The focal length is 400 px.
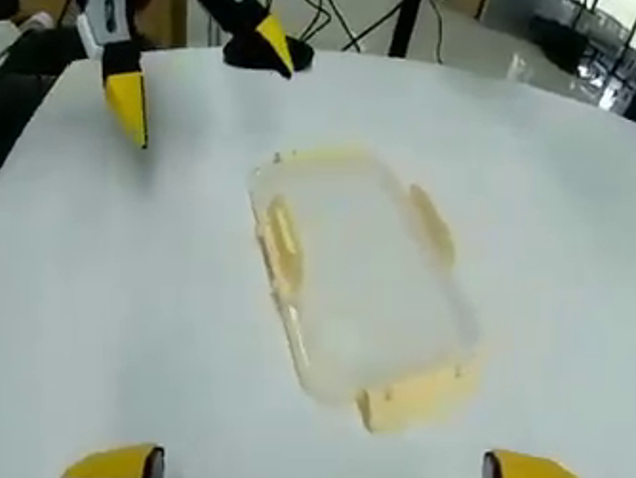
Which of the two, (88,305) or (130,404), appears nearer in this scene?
(130,404)

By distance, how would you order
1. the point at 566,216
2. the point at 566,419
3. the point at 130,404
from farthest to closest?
the point at 566,216 → the point at 566,419 → the point at 130,404

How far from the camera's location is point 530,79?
114.22 inches

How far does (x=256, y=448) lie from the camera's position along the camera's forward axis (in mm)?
163

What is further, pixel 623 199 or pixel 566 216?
pixel 623 199

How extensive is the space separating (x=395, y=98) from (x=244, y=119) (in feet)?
0.56

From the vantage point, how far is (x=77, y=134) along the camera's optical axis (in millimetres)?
296

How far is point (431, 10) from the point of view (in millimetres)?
3724

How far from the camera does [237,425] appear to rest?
16.9 centimetres

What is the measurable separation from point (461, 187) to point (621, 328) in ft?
0.59

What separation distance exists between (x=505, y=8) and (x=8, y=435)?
4.94 meters

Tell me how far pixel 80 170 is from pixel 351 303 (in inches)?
8.81

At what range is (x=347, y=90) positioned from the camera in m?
0.41

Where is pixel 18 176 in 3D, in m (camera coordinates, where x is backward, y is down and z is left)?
(-0.254, -0.054, 0.240)

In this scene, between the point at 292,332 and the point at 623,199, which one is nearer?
the point at 292,332

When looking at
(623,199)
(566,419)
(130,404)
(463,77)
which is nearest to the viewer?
(130,404)

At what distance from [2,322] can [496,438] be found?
0.931 ft

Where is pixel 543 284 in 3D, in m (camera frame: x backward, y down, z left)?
(-0.260, 0.032, -0.166)

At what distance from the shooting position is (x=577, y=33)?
3324 millimetres

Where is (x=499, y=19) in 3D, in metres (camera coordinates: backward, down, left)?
(-3.711, -2.502, -2.043)

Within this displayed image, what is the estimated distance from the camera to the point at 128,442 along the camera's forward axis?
152 mm

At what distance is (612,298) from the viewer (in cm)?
26.5

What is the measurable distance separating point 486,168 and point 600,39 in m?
4.87
